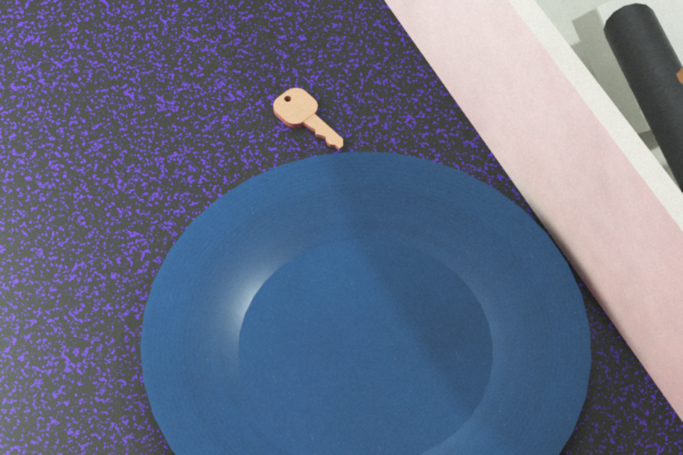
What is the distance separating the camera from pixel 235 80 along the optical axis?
94.6cm

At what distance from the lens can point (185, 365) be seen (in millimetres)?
843

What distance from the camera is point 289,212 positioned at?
0.890 meters

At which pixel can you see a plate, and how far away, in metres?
[365, 318], 0.866 metres

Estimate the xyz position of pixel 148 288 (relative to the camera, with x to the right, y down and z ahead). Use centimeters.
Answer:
(-9.6, 3.1, 87.8)

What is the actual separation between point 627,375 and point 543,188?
0.101 meters

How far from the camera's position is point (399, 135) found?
3.046 feet

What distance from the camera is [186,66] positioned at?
3.120 feet

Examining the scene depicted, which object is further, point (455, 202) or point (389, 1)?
point (389, 1)

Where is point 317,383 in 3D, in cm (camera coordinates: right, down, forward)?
(-1.1, 7.5, 84.7)

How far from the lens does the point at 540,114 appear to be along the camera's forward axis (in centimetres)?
84.5

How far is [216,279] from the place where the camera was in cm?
86.9

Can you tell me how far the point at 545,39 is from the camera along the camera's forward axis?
811 mm

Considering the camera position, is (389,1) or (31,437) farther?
(389,1)

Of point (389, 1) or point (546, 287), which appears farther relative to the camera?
point (389, 1)

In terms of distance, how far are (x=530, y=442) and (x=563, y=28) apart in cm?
25.4

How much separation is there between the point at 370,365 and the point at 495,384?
61 millimetres

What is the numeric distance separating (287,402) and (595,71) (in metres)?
0.241
